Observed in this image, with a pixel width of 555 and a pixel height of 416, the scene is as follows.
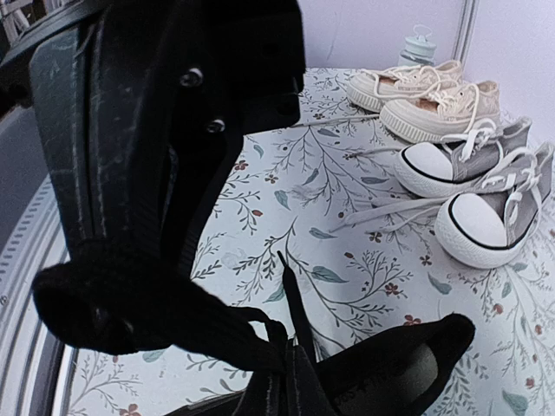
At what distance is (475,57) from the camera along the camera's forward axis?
0.57 metres

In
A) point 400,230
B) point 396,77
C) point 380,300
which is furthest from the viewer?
point 396,77

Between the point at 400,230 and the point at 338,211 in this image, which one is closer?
the point at 400,230

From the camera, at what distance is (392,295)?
0.751 feet

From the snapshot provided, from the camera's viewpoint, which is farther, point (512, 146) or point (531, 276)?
point (512, 146)

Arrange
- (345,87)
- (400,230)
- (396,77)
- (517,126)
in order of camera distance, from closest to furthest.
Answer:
(400,230) < (517,126) < (396,77) < (345,87)

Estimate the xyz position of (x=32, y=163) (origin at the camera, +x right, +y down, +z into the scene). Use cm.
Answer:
(-42.0, -7.3, 37.9)

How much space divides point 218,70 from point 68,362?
255mm

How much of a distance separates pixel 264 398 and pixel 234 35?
9.9cm

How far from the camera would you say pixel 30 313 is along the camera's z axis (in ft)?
0.67

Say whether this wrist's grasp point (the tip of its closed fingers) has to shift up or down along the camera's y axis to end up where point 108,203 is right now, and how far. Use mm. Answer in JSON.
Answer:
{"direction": "up", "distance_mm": 53}

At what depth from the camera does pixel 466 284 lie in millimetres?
229

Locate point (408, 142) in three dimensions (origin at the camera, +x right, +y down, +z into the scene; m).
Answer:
(0.185, -0.091, 0.388)

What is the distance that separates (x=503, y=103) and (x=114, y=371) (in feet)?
2.65

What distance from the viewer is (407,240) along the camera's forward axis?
26.8 centimetres

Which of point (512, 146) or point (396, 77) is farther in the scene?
point (396, 77)

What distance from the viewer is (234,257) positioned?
26.0 centimetres

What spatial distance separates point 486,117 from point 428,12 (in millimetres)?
396

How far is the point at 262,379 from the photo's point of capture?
0.233 ft

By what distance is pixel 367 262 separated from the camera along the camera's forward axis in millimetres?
253

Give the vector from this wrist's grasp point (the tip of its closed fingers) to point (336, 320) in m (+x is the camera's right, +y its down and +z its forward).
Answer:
(0.044, 0.036, 0.123)

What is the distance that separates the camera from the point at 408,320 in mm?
212

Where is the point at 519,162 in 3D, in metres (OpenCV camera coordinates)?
(0.273, -0.050, 0.257)

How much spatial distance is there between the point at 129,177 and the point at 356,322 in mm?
209

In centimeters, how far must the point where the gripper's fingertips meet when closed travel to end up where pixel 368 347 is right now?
9.1

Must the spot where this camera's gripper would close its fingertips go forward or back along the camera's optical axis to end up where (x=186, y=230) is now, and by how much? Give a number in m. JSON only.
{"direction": "back", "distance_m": 0.018}

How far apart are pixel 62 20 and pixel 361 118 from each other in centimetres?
43.2
